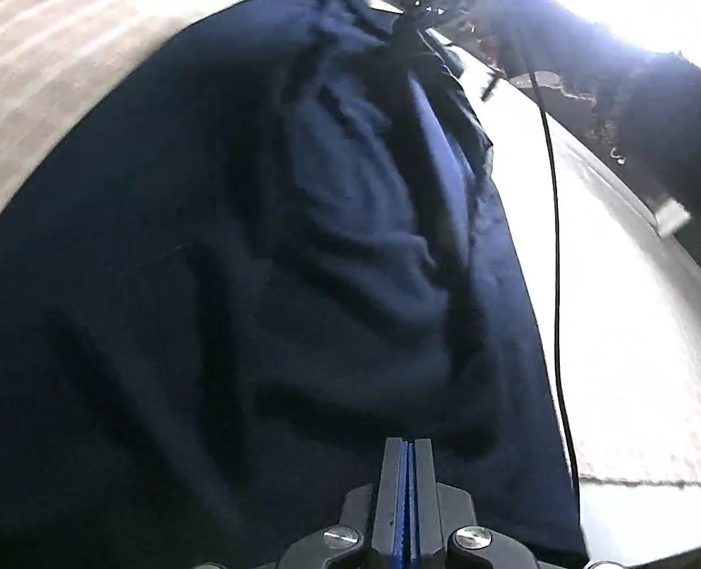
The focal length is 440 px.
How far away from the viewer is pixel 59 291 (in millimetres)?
137

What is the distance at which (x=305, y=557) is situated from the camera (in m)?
0.065

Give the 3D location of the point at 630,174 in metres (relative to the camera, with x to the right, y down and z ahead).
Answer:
(0.619, -0.270, 0.814)

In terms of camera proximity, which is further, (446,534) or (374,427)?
(374,427)

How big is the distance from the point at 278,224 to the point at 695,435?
19.47 inches

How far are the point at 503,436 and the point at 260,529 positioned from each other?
128 mm

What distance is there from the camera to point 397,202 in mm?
265

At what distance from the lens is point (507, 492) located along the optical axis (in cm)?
17.7

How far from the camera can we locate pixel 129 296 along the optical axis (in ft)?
0.489

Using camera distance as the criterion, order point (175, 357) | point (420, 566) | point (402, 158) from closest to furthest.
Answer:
point (420, 566) < point (175, 357) < point (402, 158)

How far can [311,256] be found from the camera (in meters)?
0.204

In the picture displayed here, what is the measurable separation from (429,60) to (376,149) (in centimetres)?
16.1

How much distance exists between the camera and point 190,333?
0.504 feet

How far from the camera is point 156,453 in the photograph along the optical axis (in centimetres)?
12.4

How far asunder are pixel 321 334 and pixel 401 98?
0.793 ft

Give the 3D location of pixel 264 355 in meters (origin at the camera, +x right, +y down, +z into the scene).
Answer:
(-0.033, 0.026, 0.163)

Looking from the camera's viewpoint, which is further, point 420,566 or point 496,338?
point 496,338
